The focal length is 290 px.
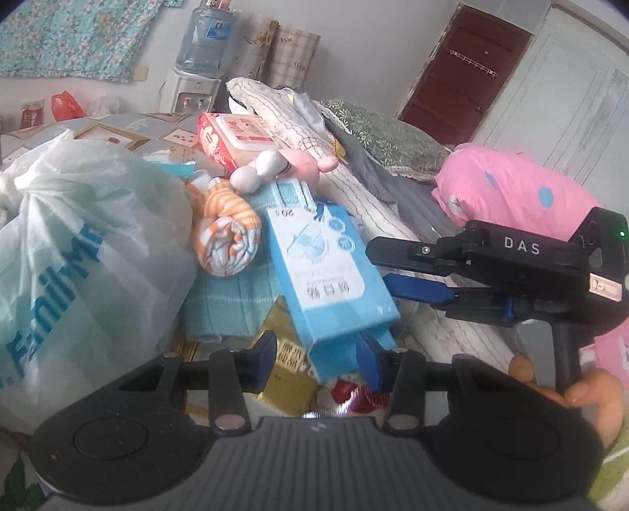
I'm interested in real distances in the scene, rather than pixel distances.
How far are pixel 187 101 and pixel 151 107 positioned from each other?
308mm

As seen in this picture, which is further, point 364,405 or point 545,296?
point 364,405

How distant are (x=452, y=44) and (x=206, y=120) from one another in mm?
2819

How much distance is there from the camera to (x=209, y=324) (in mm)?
201

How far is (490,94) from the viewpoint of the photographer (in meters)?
1.881

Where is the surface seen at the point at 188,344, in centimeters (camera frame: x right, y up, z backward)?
(-9.6, -5.6, -20.0)

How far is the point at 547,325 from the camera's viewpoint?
0.503ft

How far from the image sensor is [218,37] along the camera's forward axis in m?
1.111

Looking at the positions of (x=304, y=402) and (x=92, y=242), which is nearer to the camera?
(x=92, y=242)

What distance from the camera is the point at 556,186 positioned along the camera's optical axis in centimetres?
55.2

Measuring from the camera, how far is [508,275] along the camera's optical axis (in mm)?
143

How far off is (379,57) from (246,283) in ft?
8.251

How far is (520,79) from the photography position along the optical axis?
5.316 feet

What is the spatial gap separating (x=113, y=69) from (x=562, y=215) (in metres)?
2.028

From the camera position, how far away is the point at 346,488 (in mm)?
42

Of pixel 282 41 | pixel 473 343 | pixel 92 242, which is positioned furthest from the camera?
pixel 282 41

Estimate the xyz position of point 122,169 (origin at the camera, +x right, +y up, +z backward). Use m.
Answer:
(-0.127, 0.066, -0.153)

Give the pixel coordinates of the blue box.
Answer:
[330, 271]
